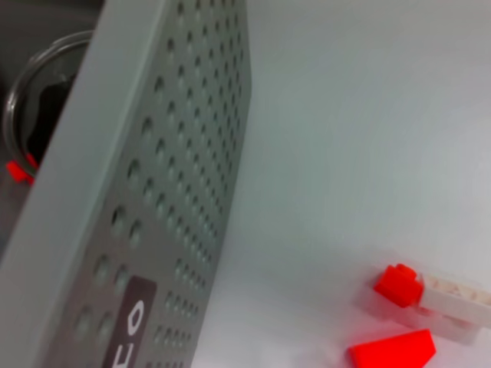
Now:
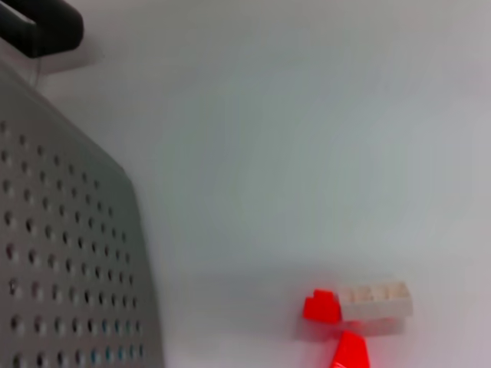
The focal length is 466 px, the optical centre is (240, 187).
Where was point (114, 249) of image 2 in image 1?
[228, 130]
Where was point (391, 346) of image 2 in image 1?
[454, 353]
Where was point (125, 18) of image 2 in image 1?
out of view
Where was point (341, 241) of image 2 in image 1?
[440, 230]
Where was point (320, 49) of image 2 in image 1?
out of view
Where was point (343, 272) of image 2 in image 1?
[430, 261]
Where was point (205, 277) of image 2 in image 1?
[284, 209]
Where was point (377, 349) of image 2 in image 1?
[437, 350]
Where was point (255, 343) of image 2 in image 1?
[311, 291]
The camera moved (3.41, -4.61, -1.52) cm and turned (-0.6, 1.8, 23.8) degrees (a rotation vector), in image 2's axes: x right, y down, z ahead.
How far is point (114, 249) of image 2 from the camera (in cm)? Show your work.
In image 1: (228, 130)
Lens distortion: small
Without the rotation = (228, 130) rotated by (0.6, -1.8, -23.8) degrees = (191, 138)
Disparity in y = 138 - 249 = -111 px
Pixels from centre = 138 - 187 = -49 px
Depth = (focal length * move down - pixels from centre * move ahead) / disparity = (466 * (-4.61) - (-49) * (-1.52)) / (-111) = (-2148.26 - 74.48) / (-111) = -2222.74 / (-111) = 20.0 cm
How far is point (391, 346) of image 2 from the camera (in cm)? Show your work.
In image 1: (454, 353)
Lens distortion: small
Without the rotation = (454, 353) rotated by (0.6, -1.8, -23.8) degrees = (483, 250)
Disparity in y = 250 - 346 = -96 px
Pixels from centre = 250 - 187 = 63 px
Depth = (focal length * move down - pixels from centre * move ahead) / disparity = (466 * (-4.61) - 63 * (-1.52)) / (-96) = (-2148.26 - (-95.76)) / (-96) = -2052.5 / (-96) = 21.4 cm
